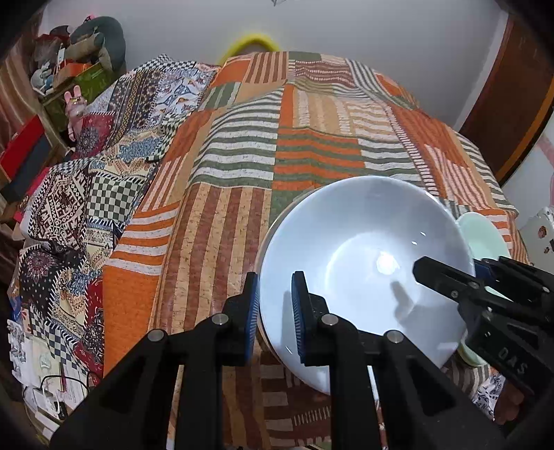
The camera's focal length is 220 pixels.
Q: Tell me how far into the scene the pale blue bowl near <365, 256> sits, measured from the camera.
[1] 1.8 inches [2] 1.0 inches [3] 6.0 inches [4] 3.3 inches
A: 3
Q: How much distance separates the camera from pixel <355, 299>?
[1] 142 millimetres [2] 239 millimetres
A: 1
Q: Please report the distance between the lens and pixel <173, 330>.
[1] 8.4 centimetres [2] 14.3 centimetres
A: 2
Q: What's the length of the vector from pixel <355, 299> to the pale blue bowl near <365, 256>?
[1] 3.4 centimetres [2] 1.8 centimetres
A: 1
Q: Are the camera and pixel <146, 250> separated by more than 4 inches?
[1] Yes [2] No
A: 1
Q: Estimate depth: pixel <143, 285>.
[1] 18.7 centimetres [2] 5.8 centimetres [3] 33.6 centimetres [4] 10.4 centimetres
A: 1
